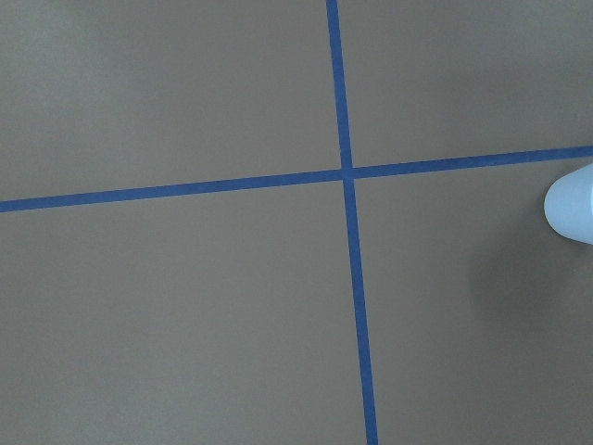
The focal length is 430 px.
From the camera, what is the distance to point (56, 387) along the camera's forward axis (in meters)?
0.40

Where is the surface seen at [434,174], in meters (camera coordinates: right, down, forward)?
(0.124, -0.045, 0.387)

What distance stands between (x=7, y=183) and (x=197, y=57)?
0.697ft

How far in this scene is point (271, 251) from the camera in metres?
0.39

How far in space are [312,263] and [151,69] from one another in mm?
232

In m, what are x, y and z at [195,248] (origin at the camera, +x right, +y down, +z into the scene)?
(-0.093, 0.023, 0.394)

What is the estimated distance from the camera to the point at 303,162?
0.39 m

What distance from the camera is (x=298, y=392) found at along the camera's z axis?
0.39 metres

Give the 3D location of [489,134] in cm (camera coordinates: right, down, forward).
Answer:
(17.3, -8.0, 38.6)

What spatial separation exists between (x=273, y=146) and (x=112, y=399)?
27.5cm

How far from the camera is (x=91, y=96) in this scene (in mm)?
398

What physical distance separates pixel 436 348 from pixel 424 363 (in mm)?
18

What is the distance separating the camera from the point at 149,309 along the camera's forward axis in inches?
15.55

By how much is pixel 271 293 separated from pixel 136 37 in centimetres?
26.7

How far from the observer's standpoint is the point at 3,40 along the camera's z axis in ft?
1.32

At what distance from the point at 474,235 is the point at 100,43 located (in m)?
0.39

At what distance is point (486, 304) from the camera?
15.17 inches

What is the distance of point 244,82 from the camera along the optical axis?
39.3cm
